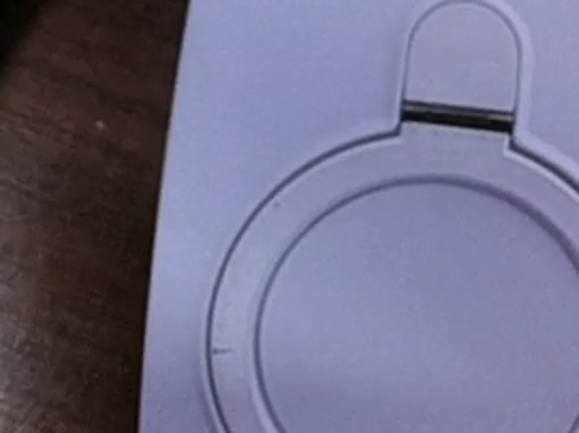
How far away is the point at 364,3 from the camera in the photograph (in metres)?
0.086

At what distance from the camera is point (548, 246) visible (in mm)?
84

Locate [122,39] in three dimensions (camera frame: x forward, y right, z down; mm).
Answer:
(106, -26, -26)

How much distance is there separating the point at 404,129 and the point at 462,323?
2.5cm

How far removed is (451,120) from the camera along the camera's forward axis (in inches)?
3.32

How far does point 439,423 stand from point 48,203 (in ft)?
0.216

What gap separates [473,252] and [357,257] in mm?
14

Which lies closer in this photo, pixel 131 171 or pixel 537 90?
pixel 537 90

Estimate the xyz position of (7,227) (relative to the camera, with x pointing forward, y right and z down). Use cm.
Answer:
(10.8, -4.4, 0.2)

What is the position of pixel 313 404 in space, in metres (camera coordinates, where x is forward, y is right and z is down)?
(0.089, 0.003, 0.023)

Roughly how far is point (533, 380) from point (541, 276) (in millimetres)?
13

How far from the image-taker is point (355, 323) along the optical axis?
88mm

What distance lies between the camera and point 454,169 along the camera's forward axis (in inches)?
3.33

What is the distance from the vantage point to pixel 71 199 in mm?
110

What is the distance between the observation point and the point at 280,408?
0.089 m

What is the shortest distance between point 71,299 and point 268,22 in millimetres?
55

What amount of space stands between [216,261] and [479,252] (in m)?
0.032

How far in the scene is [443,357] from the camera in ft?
0.283

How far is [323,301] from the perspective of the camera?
0.088 meters

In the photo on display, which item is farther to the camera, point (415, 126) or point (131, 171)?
point (131, 171)
